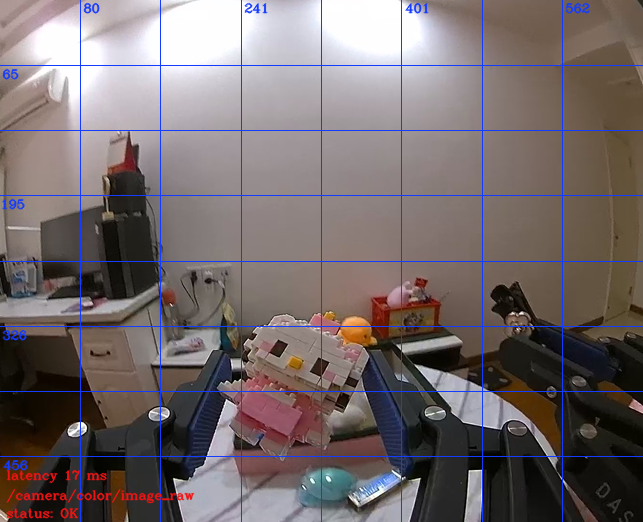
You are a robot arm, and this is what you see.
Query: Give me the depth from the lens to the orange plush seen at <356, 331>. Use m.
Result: 1.28 m
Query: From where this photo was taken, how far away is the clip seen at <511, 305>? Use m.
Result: 0.13 m
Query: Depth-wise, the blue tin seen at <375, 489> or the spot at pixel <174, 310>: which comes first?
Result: the blue tin seen at <375, 489>
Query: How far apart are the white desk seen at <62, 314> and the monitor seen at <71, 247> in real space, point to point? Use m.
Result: 0.50 m
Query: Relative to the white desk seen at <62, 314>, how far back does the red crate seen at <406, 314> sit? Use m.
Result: 0.54 m
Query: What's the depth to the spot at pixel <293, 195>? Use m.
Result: 1.46 m
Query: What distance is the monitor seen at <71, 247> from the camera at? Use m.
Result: 1.16 m
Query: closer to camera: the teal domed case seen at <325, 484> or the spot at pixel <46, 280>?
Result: the teal domed case seen at <325, 484>
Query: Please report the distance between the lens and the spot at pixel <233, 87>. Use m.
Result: 1.34 m
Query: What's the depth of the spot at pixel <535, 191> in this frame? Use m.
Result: 1.67 m
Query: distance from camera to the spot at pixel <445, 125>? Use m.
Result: 1.52 m
